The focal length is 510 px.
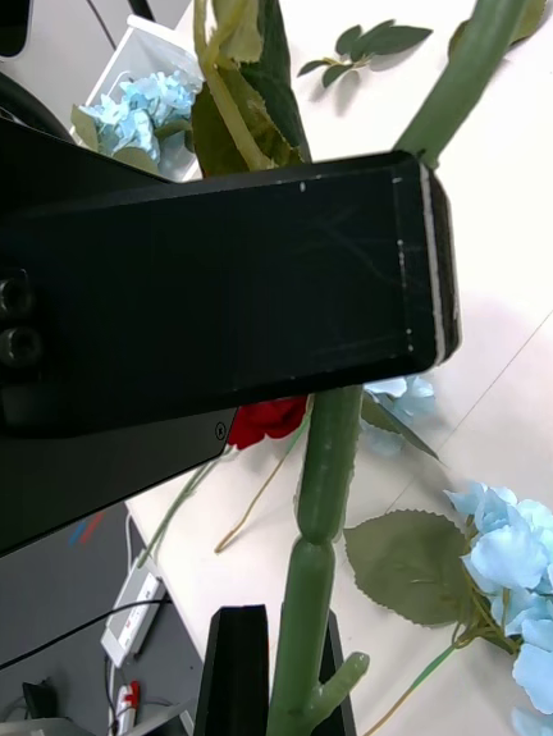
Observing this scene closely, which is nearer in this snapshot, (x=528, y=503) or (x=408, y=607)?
(x=528, y=503)

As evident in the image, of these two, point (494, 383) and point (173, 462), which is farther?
point (494, 383)

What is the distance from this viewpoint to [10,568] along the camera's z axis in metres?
2.191

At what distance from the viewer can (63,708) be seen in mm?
1713

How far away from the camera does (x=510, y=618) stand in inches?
11.25

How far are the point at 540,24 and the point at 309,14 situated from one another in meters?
0.344

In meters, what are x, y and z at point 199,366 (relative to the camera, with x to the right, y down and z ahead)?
(-0.009, 0.000, 0.055)

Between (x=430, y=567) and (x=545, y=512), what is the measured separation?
0.308 ft

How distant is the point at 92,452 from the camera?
0.082 metres

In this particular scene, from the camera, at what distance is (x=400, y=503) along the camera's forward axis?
42.2 centimetres

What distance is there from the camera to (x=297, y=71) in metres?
0.663

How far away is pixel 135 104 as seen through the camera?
29.34 inches

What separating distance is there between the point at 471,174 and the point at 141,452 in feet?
1.522

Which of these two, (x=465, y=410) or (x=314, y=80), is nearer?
(x=465, y=410)

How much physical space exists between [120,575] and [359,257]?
192.1 centimetres

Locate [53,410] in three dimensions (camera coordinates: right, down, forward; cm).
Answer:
(-2.8, 0.5, 6.1)

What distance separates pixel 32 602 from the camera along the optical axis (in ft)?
6.624

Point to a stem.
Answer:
(328, 471)
